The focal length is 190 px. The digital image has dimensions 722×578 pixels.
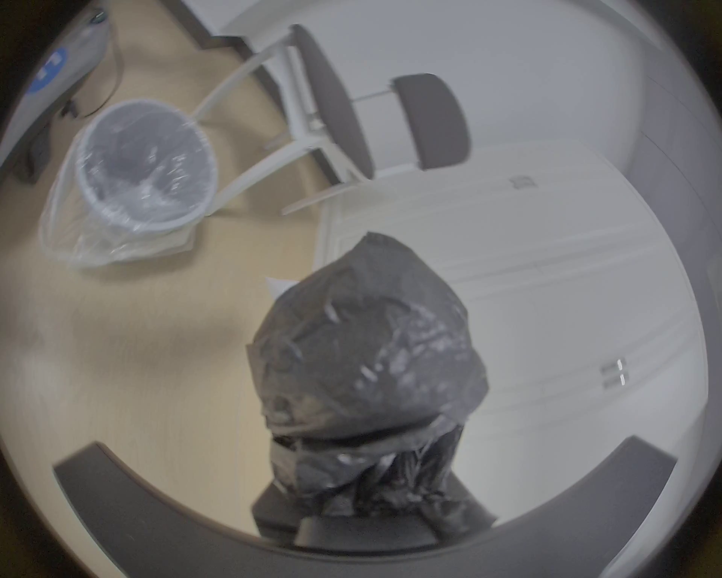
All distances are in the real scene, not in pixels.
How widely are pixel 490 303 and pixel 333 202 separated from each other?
38.08 inches

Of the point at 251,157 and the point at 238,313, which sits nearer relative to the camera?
the point at 238,313

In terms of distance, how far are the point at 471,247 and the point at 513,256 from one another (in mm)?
153

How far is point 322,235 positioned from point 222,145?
24.26 inches

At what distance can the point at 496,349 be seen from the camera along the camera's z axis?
1.566ft

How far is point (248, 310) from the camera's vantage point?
0.55m

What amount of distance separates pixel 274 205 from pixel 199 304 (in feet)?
1.71

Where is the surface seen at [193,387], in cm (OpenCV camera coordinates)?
(-38.6, 22.5, 33.4)

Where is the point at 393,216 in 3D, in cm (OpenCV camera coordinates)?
(15.1, -33.4, 85.2)

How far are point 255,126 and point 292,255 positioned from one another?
625 millimetres

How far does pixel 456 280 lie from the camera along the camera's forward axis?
61.4 cm

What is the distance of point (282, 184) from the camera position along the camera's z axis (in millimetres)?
807

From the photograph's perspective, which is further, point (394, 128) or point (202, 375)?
point (394, 128)

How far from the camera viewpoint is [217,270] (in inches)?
18.24

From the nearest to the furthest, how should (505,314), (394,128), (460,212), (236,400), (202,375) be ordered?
(202,375) → (236,400) → (505,314) → (460,212) → (394,128)

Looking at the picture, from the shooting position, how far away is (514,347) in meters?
0.46

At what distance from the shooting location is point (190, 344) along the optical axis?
35.5cm

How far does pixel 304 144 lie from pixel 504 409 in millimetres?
783

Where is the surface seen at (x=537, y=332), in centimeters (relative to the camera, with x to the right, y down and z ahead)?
(51.6, 12.5, 44.3)

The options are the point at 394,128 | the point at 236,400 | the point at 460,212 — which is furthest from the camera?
the point at 394,128

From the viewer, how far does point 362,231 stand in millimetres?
904

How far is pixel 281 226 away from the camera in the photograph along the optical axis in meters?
0.77

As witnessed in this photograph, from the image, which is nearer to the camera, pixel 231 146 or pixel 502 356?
pixel 502 356
